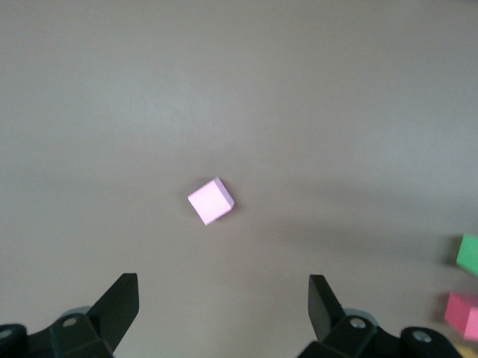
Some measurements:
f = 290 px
### If a sideways scanning beam hits the green block seen at [467, 259] after the purple block seen at [211, 201], is it travelling toward the left or right?
right

### After the green block seen at [467, 259] and the purple block seen at [211, 201] trade places, the purple block seen at [211, 201] ends up on which side of where it started in the image, left or right?
right

